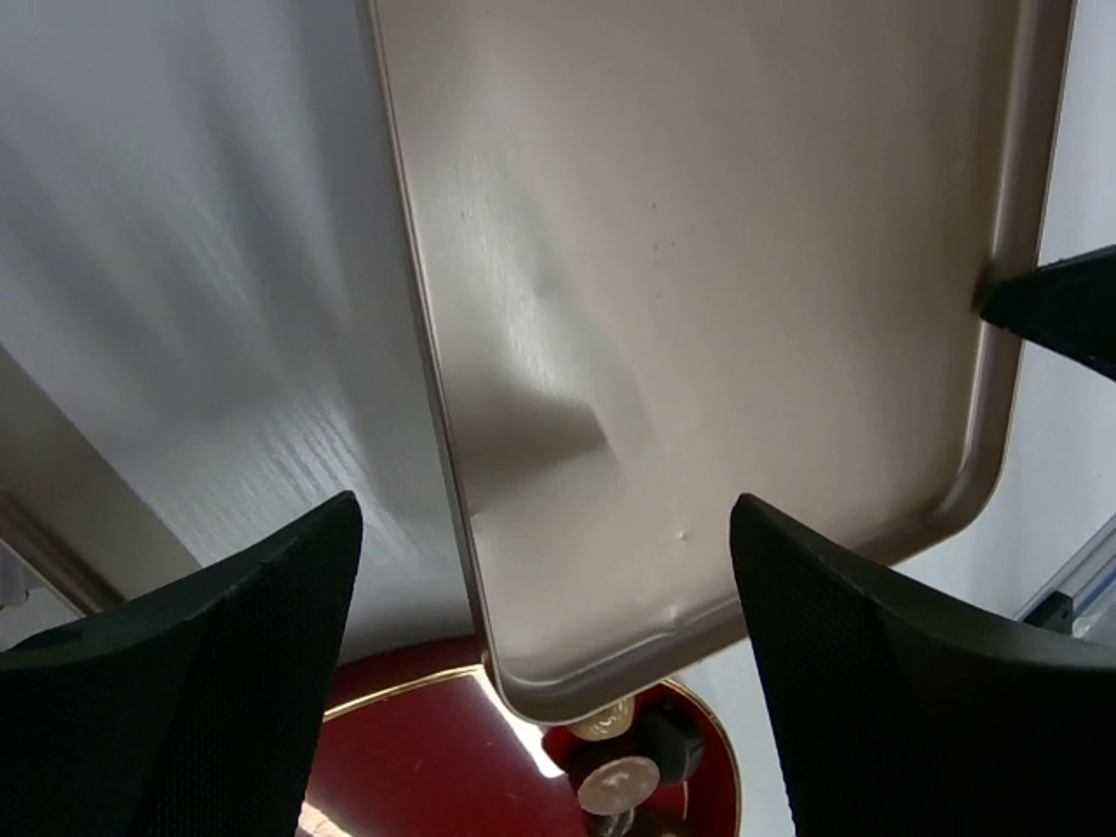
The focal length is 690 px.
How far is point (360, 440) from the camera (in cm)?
18.6
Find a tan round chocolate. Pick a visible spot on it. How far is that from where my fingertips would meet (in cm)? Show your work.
Where the fingertips would meet: at (544, 506), depth ≈ 14.9 cm
Tan round chocolate: at (625, 780), depth ≈ 26.4 cm
Ahead = object depth − fingertip depth = 26.4 − 14.9 = 11.5 cm
Right of the fingertips ≈ 2.9 cm
Down from the fingertips ≈ 12.1 cm
Straight-line distance = √(ahead² + right² + down²) = √(11.5² + 2.9² + 12.1²) = 16.9 cm
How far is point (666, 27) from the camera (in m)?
0.153
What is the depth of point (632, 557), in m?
0.189
